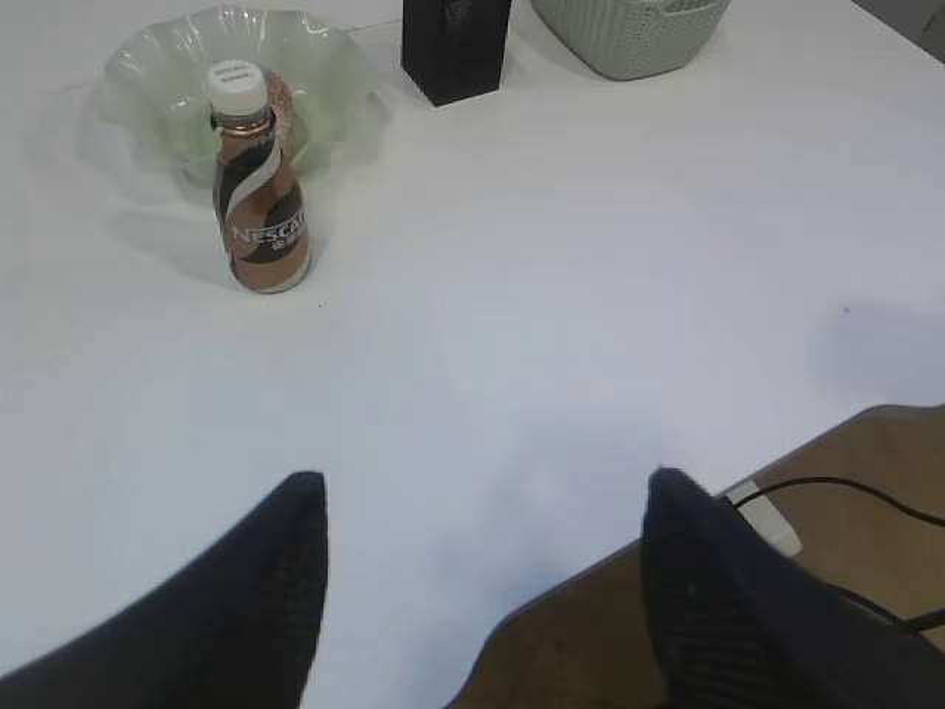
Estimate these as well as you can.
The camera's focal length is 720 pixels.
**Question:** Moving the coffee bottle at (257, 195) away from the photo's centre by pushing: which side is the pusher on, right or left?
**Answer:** right

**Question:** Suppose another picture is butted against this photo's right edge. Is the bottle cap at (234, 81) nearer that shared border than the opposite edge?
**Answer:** no

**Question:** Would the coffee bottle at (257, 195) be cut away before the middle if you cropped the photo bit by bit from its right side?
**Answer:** no

